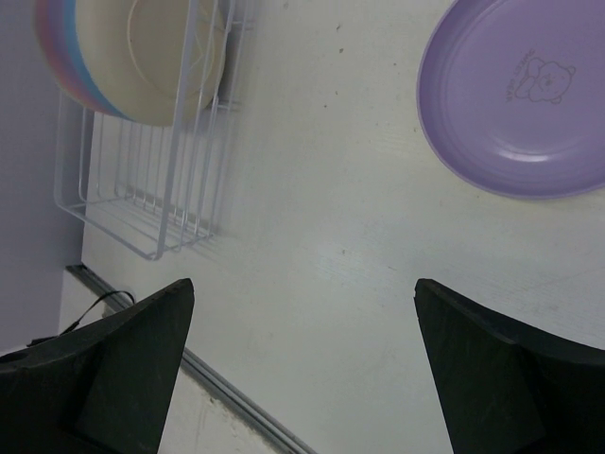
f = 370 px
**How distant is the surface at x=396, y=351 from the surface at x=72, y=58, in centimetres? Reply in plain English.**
A straight line from the surface at x=72, y=58 to the surface at x=396, y=351 would be 48.3 centimetres long.

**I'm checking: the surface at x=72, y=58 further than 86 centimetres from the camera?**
no

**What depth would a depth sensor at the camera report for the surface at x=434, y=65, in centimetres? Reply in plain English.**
Measured from the camera, the surface at x=434, y=65 is 34.0 centimetres away.

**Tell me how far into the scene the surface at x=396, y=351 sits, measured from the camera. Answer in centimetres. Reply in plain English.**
From the lens, the surface at x=396, y=351 is about 40.6 centimetres away.

